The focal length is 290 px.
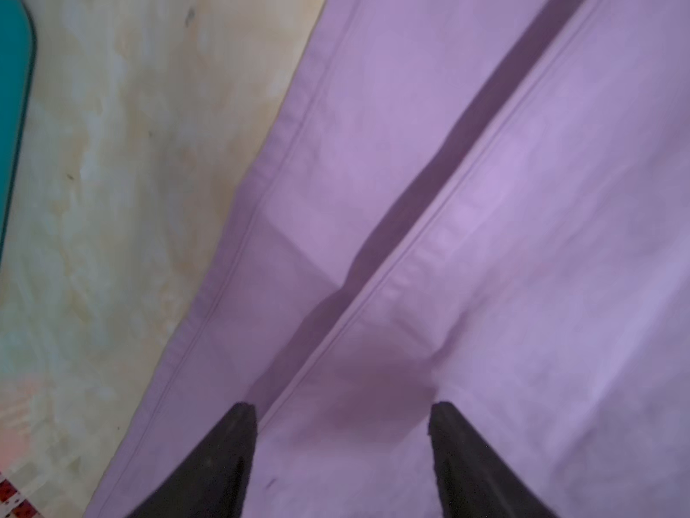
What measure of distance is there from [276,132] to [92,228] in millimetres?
115

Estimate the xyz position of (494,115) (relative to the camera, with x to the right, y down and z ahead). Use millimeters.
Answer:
(40, -36, 79)

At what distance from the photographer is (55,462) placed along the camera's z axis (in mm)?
219

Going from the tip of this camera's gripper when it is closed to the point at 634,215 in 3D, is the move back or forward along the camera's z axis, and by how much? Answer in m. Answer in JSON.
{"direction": "back", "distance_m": 0.020}

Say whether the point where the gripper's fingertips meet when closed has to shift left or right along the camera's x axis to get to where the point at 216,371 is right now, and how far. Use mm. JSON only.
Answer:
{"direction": "left", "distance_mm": 61}

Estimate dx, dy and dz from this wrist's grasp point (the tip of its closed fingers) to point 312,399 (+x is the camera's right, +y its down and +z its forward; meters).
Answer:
(-0.012, 0.009, 0.033)

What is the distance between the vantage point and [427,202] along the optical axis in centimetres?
9.1

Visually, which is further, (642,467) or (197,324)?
(197,324)

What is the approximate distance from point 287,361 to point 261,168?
0.250 feet

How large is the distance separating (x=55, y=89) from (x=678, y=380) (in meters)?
0.249

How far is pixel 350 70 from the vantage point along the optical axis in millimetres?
88

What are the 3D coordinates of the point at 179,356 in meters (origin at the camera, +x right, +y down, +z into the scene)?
(-0.085, 0.047, 0.147)

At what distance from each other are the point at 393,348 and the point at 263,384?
65 mm

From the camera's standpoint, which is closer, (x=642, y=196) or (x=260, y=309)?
(x=642, y=196)

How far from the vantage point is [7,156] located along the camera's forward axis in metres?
0.137

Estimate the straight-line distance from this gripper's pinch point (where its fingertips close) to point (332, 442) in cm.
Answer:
4.6

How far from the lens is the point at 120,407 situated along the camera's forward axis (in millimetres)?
175

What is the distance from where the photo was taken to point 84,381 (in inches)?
7.06

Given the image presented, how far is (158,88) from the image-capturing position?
0.112 m

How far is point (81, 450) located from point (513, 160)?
0.304 metres

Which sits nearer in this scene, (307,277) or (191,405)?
(307,277)

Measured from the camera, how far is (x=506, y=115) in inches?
3.06

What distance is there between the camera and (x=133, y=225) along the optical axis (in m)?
0.134

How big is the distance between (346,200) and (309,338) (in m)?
0.056

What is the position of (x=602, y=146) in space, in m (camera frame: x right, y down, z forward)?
(0.064, -0.026, 0.073)

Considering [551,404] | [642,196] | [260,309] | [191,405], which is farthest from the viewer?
[191,405]

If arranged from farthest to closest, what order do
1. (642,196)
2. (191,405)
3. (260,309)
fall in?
(191,405)
(260,309)
(642,196)
